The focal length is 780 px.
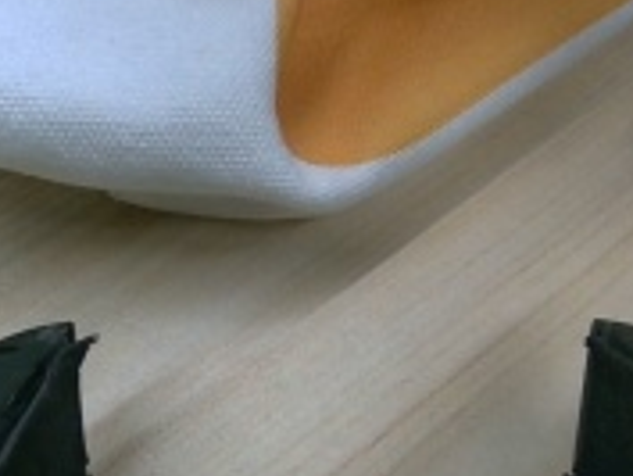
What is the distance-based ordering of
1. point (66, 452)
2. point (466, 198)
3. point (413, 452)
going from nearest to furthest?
point (66, 452) < point (413, 452) < point (466, 198)

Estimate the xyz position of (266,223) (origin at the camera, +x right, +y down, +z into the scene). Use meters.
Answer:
(-0.008, -0.002, 0.128)

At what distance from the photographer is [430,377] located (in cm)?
11.8

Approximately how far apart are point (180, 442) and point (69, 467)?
2.6 centimetres

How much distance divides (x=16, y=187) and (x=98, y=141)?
0.117ft

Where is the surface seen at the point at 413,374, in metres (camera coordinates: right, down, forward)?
(0.015, 0.021, 0.118)

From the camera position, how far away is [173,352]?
0.117m

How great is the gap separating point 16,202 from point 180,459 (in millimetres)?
52

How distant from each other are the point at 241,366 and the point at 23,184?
4.9 cm

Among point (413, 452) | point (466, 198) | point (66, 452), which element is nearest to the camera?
point (66, 452)

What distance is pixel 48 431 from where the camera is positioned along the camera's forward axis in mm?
79

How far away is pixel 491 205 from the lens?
5.23 inches

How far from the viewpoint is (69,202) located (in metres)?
0.128

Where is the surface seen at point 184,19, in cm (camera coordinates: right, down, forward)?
(-1.8, -2.9, 10.6)

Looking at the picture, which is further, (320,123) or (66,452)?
(320,123)

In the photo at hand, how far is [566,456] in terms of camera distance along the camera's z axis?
11.3 centimetres

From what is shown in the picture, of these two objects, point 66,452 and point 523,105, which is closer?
point 66,452

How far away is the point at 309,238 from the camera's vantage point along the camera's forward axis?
0.419 feet

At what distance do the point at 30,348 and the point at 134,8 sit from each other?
0.159 feet

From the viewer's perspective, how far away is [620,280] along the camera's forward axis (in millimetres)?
127

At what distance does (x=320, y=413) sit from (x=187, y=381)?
2.1 centimetres

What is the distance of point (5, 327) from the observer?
0.383 ft
